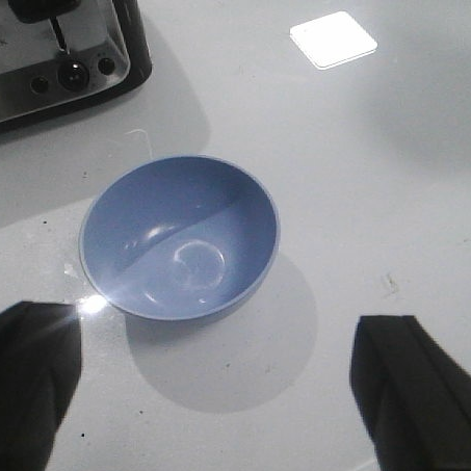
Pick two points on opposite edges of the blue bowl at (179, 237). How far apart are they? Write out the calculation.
Real size ≈ 13.2 cm
Edge pixels: (79, 239), (279, 239)
Size in the image = 279 - 79 = 200 px
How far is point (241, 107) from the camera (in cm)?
48.4
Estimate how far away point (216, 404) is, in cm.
32.7
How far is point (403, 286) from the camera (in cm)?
36.7
